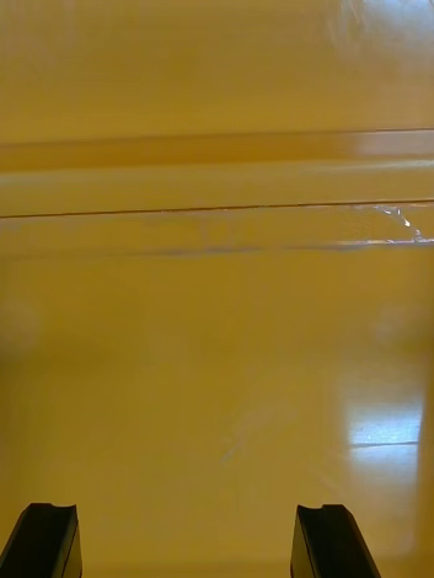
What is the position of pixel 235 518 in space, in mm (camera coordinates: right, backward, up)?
(11, -301, -142)

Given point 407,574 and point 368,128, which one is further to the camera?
point 407,574

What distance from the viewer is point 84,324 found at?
24.8cm

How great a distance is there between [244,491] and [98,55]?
248mm

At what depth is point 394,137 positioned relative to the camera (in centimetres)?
21.4

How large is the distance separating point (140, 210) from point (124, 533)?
228mm

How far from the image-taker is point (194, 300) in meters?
0.247

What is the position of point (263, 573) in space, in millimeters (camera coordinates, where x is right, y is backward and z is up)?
(30, -320, -187)

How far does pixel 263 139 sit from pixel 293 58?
0.036 meters

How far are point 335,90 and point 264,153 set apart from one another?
0.060 m

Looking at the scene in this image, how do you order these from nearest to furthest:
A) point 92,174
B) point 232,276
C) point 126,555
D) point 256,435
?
point 92,174, point 232,276, point 256,435, point 126,555

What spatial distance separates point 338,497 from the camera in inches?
11.85

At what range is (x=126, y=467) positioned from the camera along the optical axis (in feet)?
0.927

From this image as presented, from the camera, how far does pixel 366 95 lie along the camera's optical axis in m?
0.217

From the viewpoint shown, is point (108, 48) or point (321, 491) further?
point (321, 491)

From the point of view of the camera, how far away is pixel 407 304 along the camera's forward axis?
0.837ft

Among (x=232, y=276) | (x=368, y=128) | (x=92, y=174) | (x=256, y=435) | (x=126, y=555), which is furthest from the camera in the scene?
(x=126, y=555)

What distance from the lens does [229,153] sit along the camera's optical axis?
0.183m

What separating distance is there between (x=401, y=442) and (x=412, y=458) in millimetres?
14

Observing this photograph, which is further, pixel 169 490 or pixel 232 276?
pixel 169 490

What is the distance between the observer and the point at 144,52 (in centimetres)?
20.4

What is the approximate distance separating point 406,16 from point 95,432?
0.255m

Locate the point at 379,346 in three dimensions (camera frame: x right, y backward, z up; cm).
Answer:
(8.6, -26.3, -3.0)
